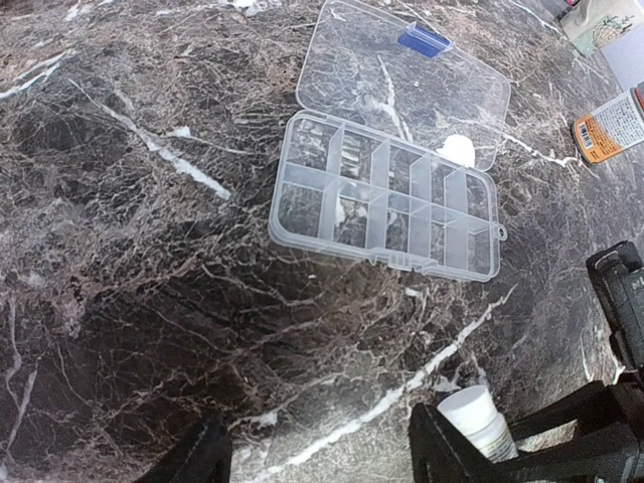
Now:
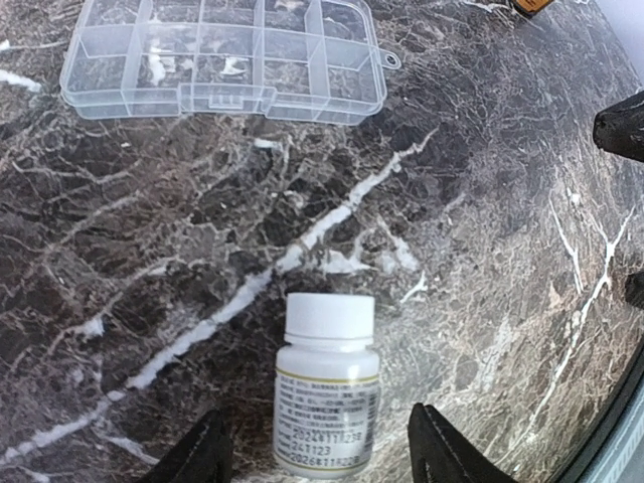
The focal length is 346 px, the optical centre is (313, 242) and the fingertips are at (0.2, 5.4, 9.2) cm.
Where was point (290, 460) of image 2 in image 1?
out of view
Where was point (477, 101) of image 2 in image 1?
[545, 257]
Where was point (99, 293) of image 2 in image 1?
[278, 393]
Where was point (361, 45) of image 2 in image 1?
[485, 222]
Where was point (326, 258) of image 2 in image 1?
[437, 381]
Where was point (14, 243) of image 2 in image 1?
[200, 340]
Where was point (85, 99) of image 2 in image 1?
[296, 240]
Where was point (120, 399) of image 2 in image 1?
[277, 472]
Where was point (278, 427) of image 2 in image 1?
out of view
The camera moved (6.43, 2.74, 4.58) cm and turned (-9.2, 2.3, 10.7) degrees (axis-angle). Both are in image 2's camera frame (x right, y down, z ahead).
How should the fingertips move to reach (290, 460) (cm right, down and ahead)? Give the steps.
In image 1: out of view, so can't triangulate
Estimated depth ≈ 9.1 cm
Right of the camera ≈ -0.7 cm
Down from the camera ≈ 6.6 cm
From the fingertips = (right, down, depth) - fingertips = (-0.7, 6.6, 9.1) - (0.2, 5.4, 9.2) = (-0.9, 1.2, -0.1) cm
Between the fingers? maybe
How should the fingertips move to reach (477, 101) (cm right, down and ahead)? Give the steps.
In image 1: (545, 257)
Lens distortion: too large to triangulate
Estimated depth ≈ 17.5 cm
Right of the camera ≈ 9.6 cm
Down from the camera ≈ -8.3 cm
From the fingertips = (right, down, depth) - fingertips = (9.6, -8.3, 17.5) - (0.2, 5.4, 9.2) = (9.4, -13.7, 8.3) cm
Between the fingers? no
